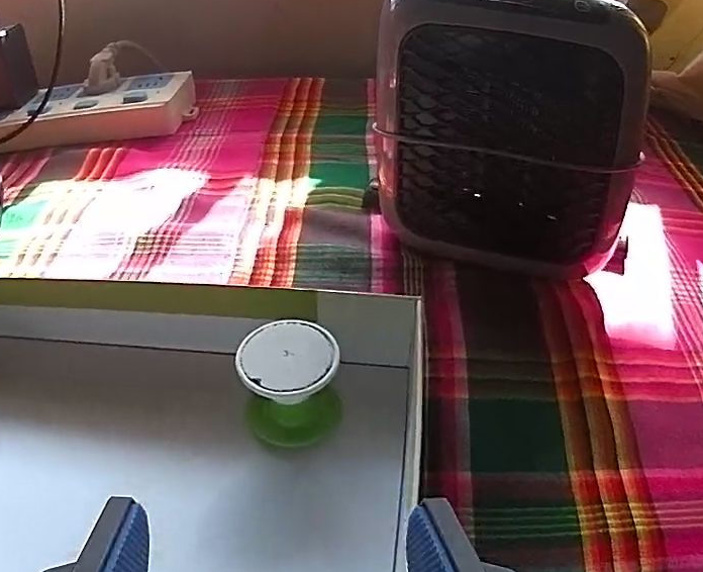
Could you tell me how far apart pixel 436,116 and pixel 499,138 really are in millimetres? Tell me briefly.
Straight-line distance, pixel 436,116 to pixel 499,138: 27 mm.
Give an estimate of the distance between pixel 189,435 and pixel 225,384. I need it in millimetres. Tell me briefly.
In the real scene, pixel 189,435 and pixel 225,384 are separated by 26 mm, point to point.
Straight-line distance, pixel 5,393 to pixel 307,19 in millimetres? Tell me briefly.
The distance of pixel 5,393 from pixel 307,19 is about 431 mm.
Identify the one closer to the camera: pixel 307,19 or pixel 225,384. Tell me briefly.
Of pixel 307,19 and pixel 225,384, the one in front from the camera's view is pixel 225,384.
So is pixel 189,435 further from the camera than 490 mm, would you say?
No
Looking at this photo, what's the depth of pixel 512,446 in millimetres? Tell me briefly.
From the viewpoint of this photo, pixel 512,446 is 215 mm away.
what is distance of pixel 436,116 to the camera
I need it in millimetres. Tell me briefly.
From where the picture was taken, pixel 436,116 is about 253 mm away.
